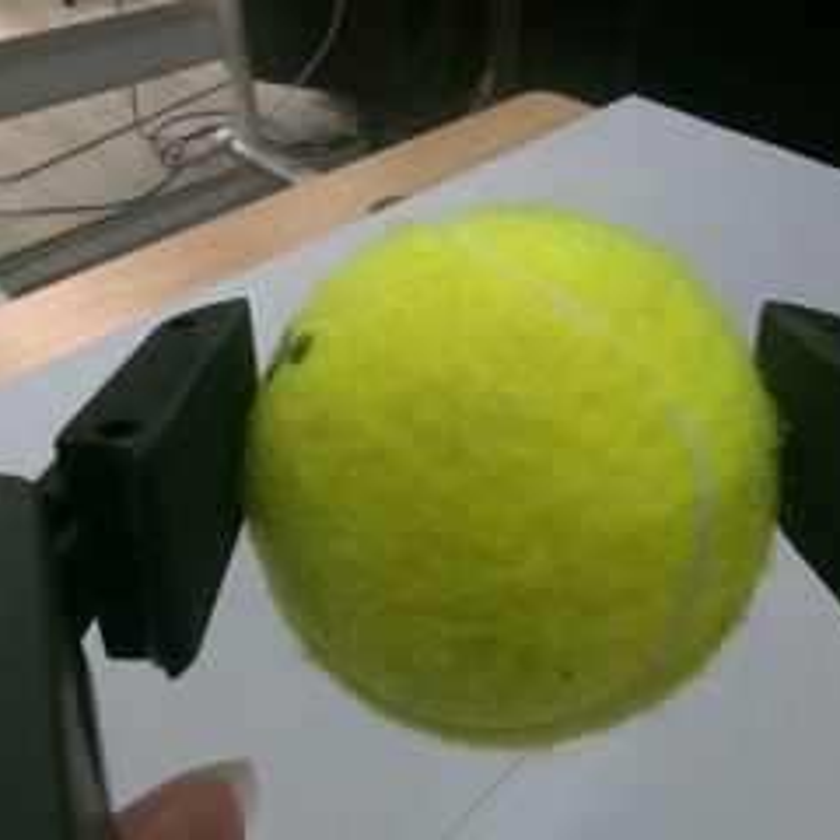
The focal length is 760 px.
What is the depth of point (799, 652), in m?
0.273
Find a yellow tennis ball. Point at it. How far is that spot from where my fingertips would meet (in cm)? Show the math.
Where the fingertips would meet: pixel (488, 386), depth ~ 10.8 cm
Yellow tennis ball: pixel (512, 428), depth ~ 8.2 cm
Forward = object depth - fingertip depth = 8.2 - 10.8 = -2.6 cm
Right of the fingertips ~ 0.2 cm
Down from the fingertips ~ 0.6 cm
Straight-line distance = sqrt(forward**2 + right**2 + down**2) = sqrt((-2.6)**2 + 0.2**2 + 0.6**2) = 2.7 cm
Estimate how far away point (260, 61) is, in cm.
194.5
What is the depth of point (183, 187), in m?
1.958
